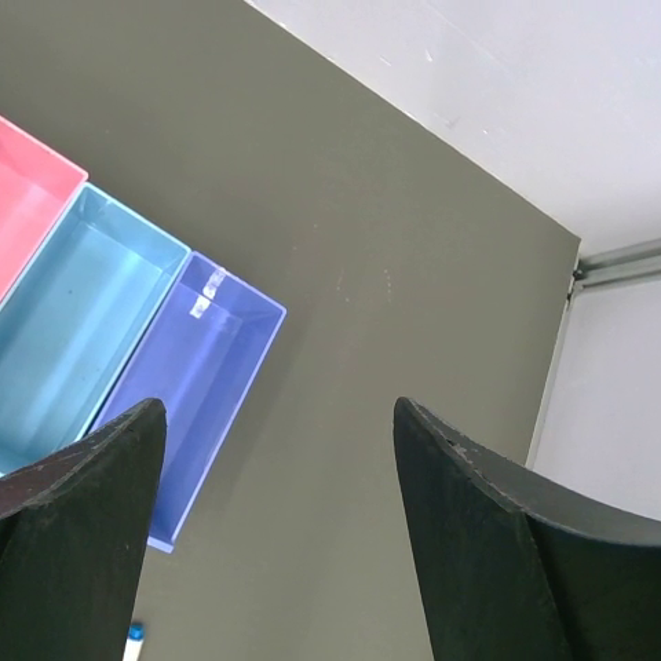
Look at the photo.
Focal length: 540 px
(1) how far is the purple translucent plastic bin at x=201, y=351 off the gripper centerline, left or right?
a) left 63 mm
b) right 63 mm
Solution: a) left 63 mm
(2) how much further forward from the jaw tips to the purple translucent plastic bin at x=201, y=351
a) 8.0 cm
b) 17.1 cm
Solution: b) 17.1 cm
